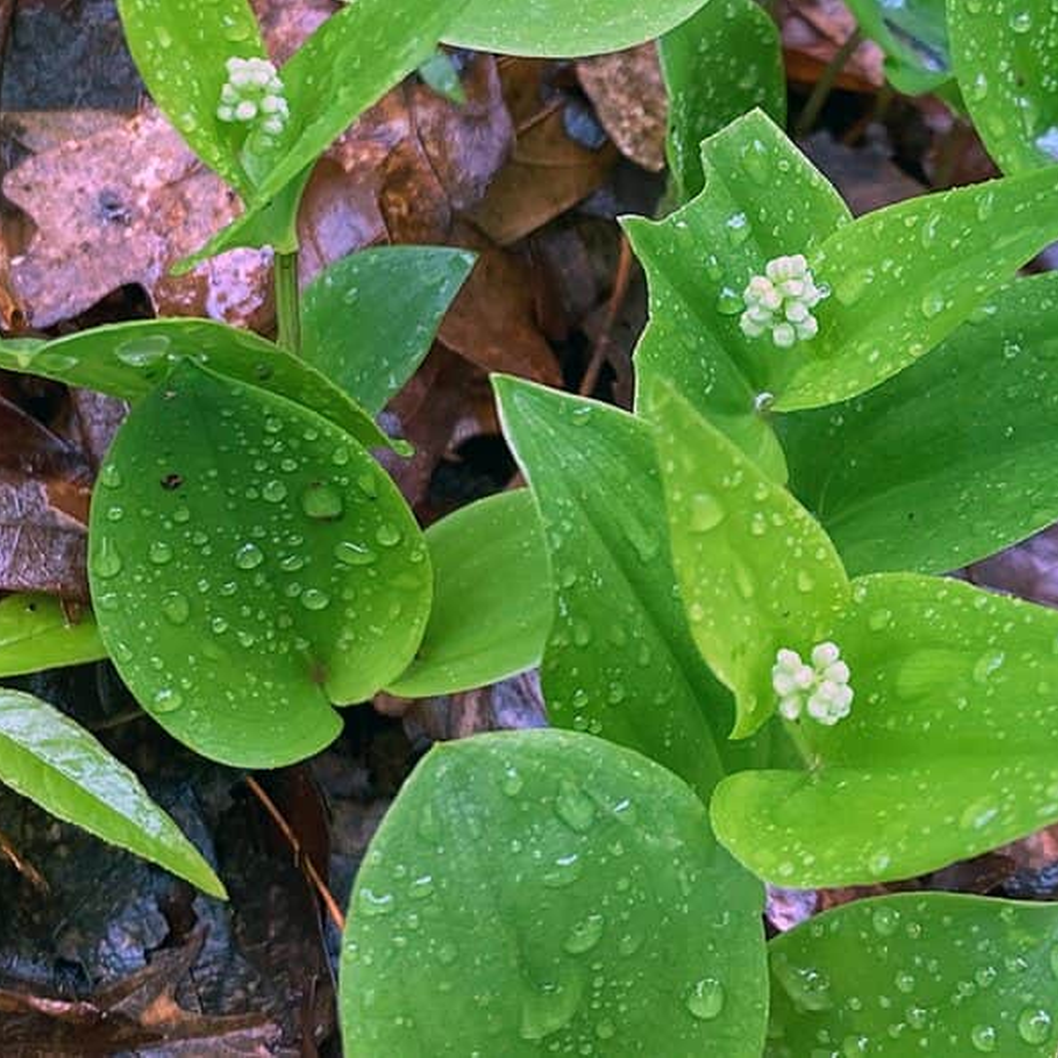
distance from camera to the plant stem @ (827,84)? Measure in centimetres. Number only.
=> 26.2
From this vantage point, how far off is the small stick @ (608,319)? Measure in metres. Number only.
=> 0.256
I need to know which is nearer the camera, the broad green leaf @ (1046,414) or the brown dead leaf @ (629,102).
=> broad green leaf
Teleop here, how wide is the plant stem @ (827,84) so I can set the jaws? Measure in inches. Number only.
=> 0.1
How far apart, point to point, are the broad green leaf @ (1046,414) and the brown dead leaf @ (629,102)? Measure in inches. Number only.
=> 3.4
